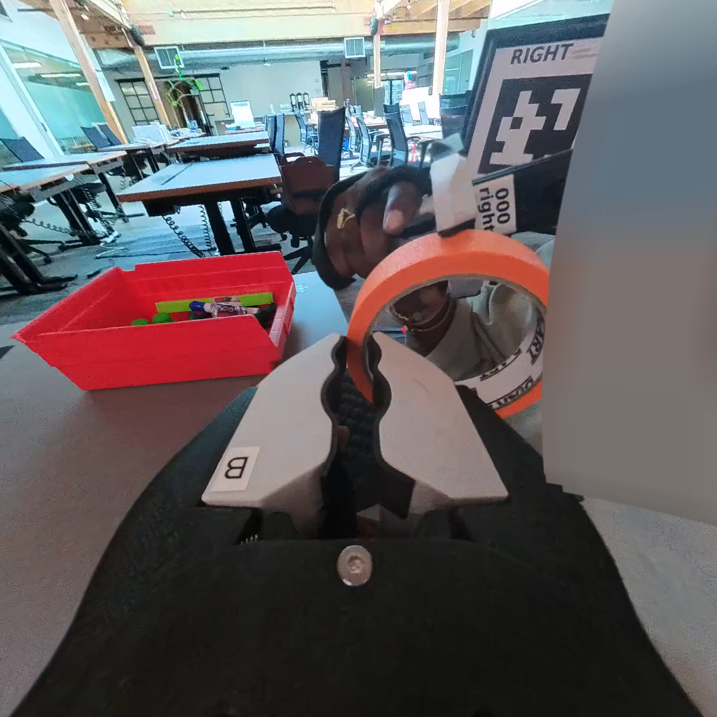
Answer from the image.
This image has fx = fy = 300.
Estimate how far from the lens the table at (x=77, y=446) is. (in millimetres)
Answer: 345 millimetres.
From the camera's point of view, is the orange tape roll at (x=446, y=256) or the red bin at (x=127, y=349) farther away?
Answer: I'd go with the red bin.
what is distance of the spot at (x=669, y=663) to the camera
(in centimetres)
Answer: 16.0 centimetres, roughly.
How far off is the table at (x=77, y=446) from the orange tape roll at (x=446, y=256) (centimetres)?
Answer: 44.9 centimetres or so.
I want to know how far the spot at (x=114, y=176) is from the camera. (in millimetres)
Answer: Close to 4409 millimetres.
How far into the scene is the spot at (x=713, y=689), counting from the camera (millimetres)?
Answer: Its depth is about 152 millimetres.
